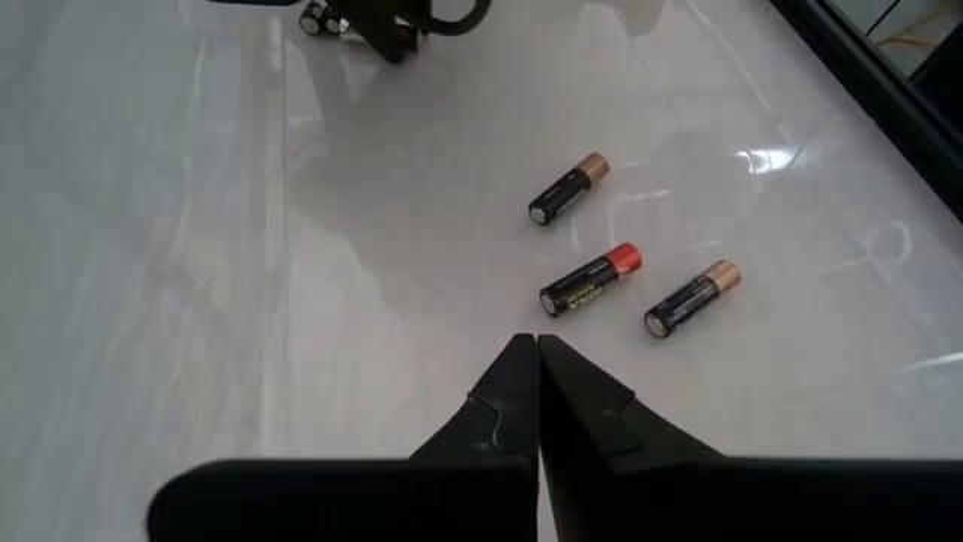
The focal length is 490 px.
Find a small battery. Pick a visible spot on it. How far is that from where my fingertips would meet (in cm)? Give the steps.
Where the fingertips would meet: pixel (532, 356), depth ≈ 10.9 cm
Small battery: pixel (613, 265), depth ≈ 21.8 cm
Forward = object depth − fingertip depth = 21.8 − 10.9 = 10.9 cm
Right of the fingertips ≈ 4.7 cm
Down from the fingertips ≈ -2.2 cm
Total distance = √(forward² + right² + down²) = √(10.9² + 4.7² + (-2.2)²) = 12.1 cm
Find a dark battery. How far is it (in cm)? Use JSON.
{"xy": [587, 173], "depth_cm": 24.7}
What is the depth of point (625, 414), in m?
0.069
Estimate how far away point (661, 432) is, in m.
0.064
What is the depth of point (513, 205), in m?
0.248
